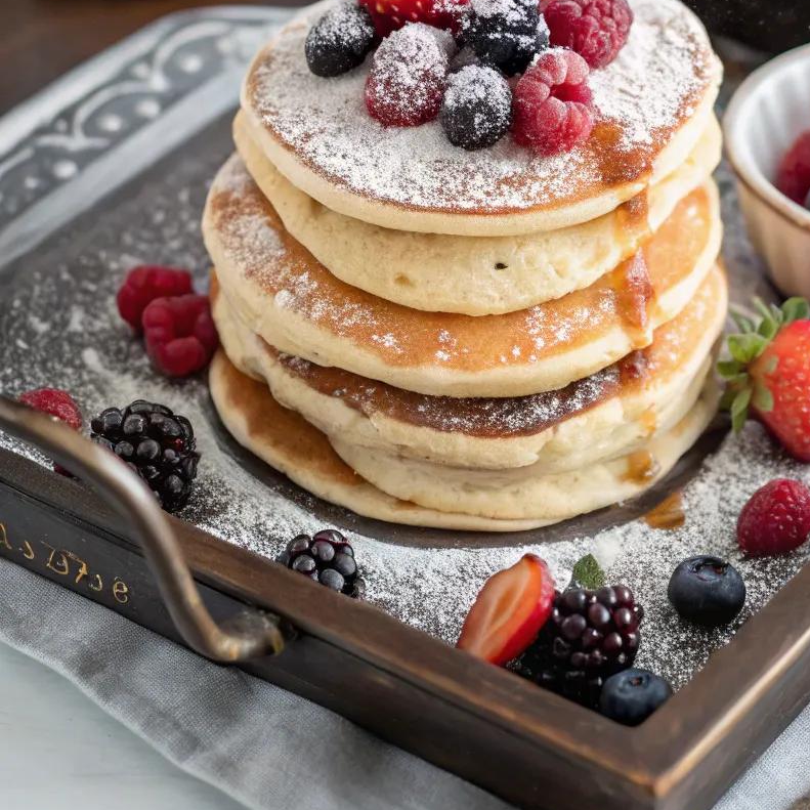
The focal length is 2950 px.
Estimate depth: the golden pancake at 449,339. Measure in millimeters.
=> about 639 mm
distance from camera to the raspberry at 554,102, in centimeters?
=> about 62.8 cm
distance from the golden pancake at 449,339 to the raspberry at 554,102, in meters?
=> about 0.057 m
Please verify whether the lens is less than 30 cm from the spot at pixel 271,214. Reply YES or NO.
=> NO
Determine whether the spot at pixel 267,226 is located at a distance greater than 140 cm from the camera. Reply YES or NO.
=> NO
